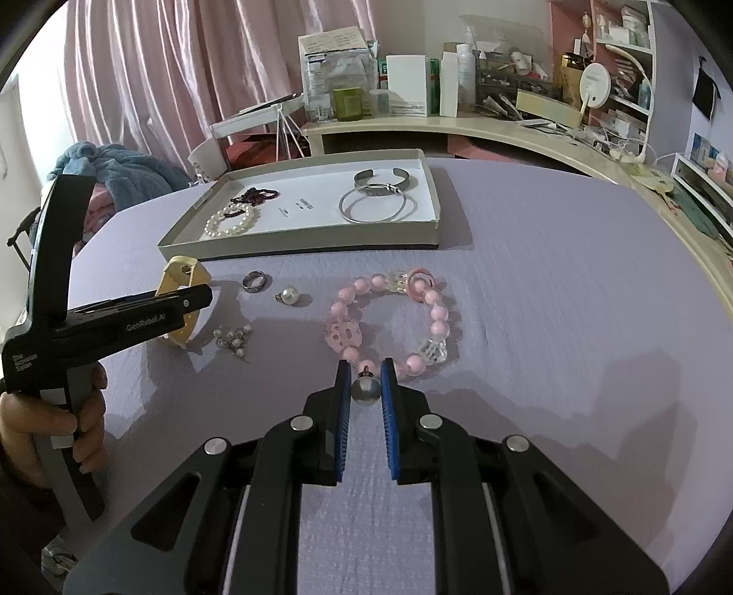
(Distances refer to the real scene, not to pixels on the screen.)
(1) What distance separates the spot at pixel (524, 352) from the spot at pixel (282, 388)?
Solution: 5.9 inches
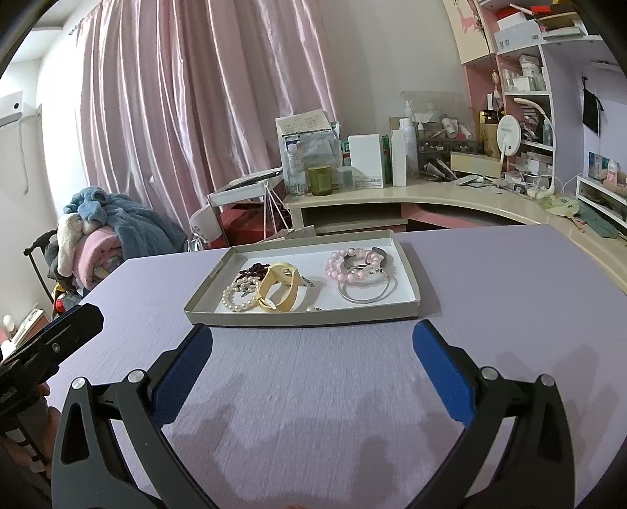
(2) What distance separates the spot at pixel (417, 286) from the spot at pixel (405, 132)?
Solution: 32.3 inches
